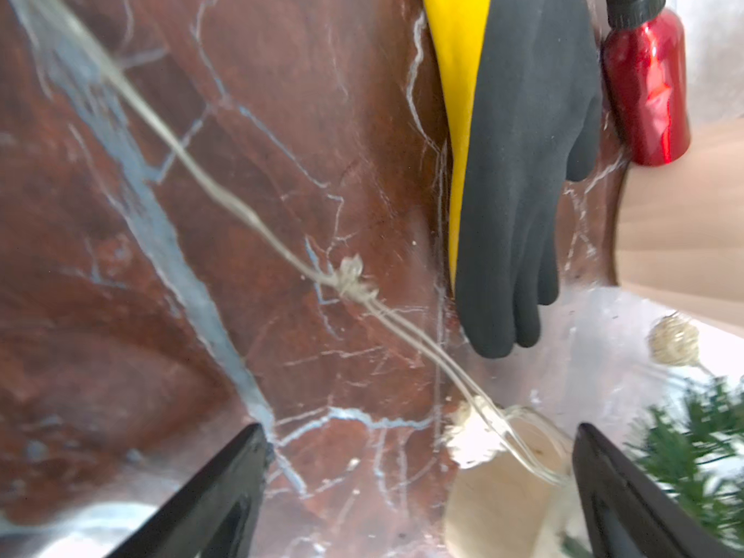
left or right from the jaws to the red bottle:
right
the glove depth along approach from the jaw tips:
7 centimetres
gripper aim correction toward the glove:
right by 3 centimetres, then up by 9 centimetres
